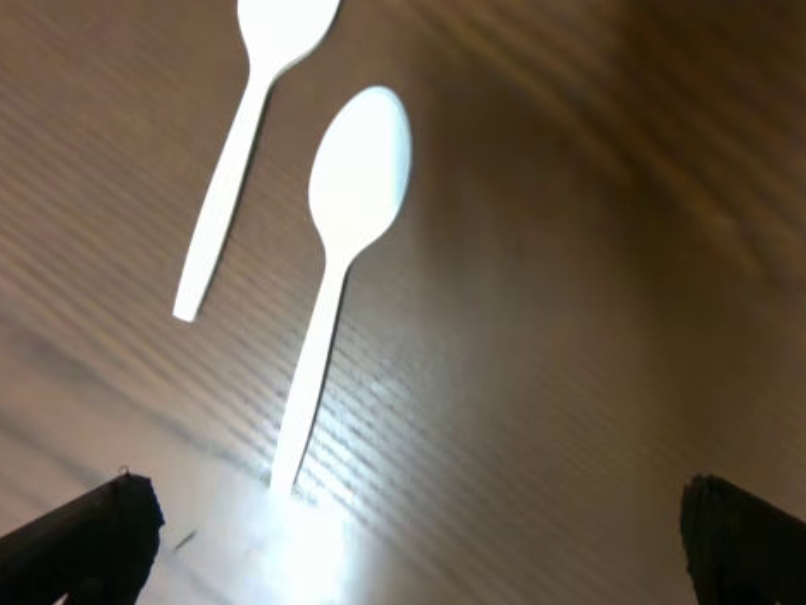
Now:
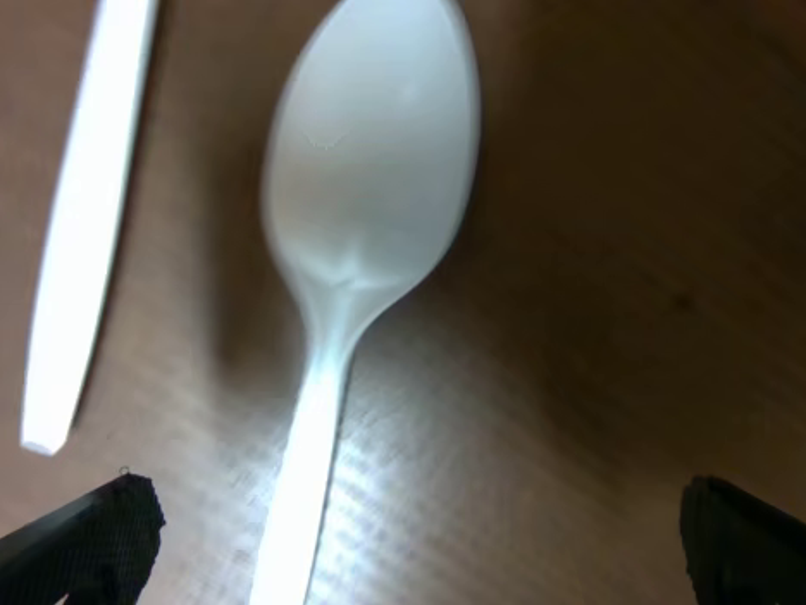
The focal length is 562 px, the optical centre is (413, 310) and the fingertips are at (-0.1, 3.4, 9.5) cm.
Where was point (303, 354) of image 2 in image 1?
[322, 271]
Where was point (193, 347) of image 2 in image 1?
[265, 269]
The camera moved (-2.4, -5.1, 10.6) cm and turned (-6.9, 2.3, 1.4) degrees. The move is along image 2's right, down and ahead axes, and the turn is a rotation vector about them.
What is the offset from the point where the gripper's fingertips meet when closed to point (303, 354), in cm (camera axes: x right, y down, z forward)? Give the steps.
Same point in image 1: (322, 271)
Lens distortion: small
With the camera's turn undone = (322, 271) rotated by (6.9, -2.3, -1.4) degrees = (295, 204)
Shift in y = 204 - 354 = -150 px
Pixels from centre = 204 - 310 = -106 px
Depth = (focal length × move down - pixels from centre × move ahead) / shift = (562 × (-5.1) - (-106) × 10.6) / (-150) = (-2866.2 - (-1123.6)) / (-150) = -1742.6 / (-150) = 11.6 cm
Right of the camera = (x - centre x) × depth / focal length = (303 - 413) × 11.6 / 562 = -2.3 cm
Down from the camera = (y - centre y) × depth / focal length = (354 - 310) × 11.6 / 562 = 0.9 cm
Offset = (right, down, depth) - fingertips = (-2.3, 0.9, 11.6) - (-0.1, 3.4, 9.5) = (-2.2, -2.5, 2.1) cm
If I closed now, would that point be between the fingertips? no
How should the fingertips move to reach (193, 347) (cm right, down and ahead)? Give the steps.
Same point in image 1: (265, 269)
Lens distortion: small
With the camera's turn undone = (265, 269) rotated by (6.9, -2.3, -1.4) degrees = (236, 203)
Shift in y = 203 - 347 = -144 px
Pixels from centre = 203 - 310 = -107 px
Depth = (focal length × move down - pixels from centre × move ahead) / shift = (562 × (-5.1) - (-107) × 10.6) / (-144) = (-2866.2 - (-1134.2)) / (-144) = -1732 / (-144) = 12.0 cm
Right of the camera = (x - centre x) × depth / focal length = (193 - 413) × 12.0 / 562 = -4.7 cm
Down from the camera = (y - centre y) × depth / focal length = (347 - 310) × 12.0 / 562 = 0.8 cm
Offset = (right, down, depth) - fingertips = (-4.7, 0.8, 12.0) - (-0.1, 3.4, 9.5) = (-4.6, -2.6, 2.5) cm
If I closed now, would that point be between the fingertips? no
